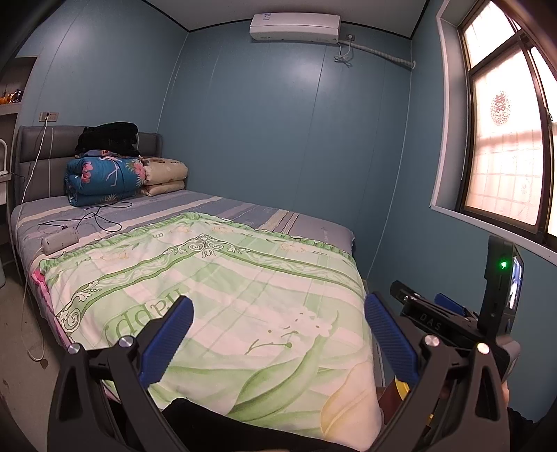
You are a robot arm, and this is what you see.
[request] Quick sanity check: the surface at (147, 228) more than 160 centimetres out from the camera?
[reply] no
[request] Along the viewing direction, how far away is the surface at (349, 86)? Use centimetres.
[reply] 152.3 centimetres.
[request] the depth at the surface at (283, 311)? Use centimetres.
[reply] Roughly 51.8 centimetres from the viewpoint.
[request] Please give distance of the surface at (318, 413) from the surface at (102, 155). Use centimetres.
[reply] Straight line: 179.5 centimetres.
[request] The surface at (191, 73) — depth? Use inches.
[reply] Looks like 72.5 inches.
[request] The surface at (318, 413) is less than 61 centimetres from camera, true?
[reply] yes
